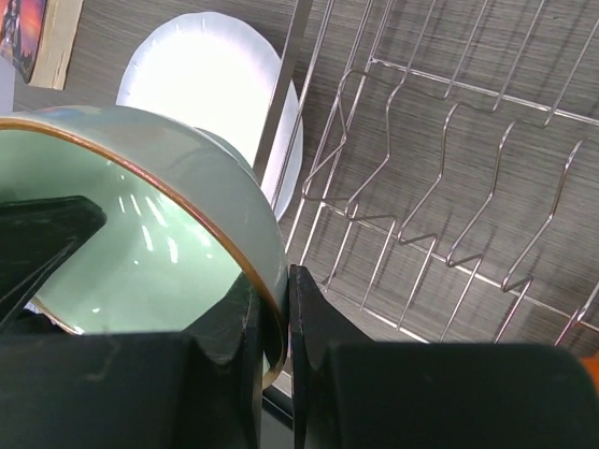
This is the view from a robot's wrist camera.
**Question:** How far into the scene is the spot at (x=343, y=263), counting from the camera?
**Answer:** Roughly 0.350 m.

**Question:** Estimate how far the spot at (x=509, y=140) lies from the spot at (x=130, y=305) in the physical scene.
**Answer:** Roughly 0.249 m.

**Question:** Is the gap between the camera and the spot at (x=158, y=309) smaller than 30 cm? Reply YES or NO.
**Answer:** YES.

